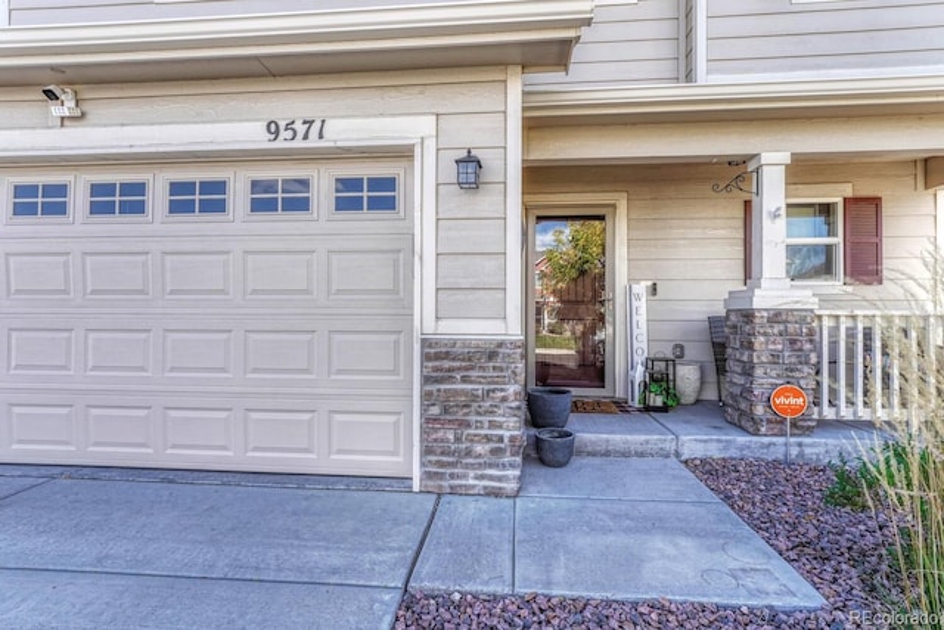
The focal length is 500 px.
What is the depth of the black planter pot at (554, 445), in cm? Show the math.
Edge pixels: (535, 446), (574, 446)
Physical span ≈ 28.3 cm
Span in the image = 574 - 535 = 39 px
Distance = focal length * physical span / span in the image = 500 * 28.3 / 39 = 362.8 cm
